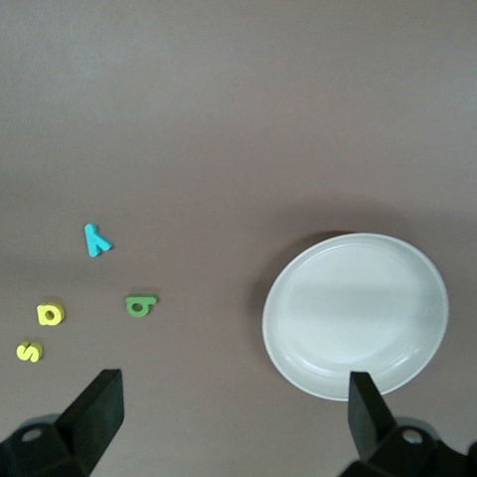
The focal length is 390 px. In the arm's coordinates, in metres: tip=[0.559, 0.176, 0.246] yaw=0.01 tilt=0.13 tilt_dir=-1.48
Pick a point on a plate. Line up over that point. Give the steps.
Plate: pixel (358, 303)
Going straight down, the gripper lands at: (249, 238)
Error right in the image ≈ 0.118 m
Error up in the image ≈ -0.075 m
Image right, in the arm's axes = (cos(yaw), sin(yaw)) = (cos(0.01), sin(0.01)) = (1.000, 0.010)
Image up, in the arm's axes = (-sin(yaw), cos(yaw)) = (-0.010, 1.000)
Move = error right × image right + error up × image up = 0.118 × (1.000, 0.010) + (-0.075) × (-0.010, 1.000) = (0.119, -0.074) m
New position = tip + move = (0.559, 0.176) + (0.119, -0.074) = (0.678, 0.102) m
Length of the move = √(0.119² + (-0.074)²) = 0.140 m
Lined up to begin with (within 0.02 m)? 0.140 ≥ 0.02, so no
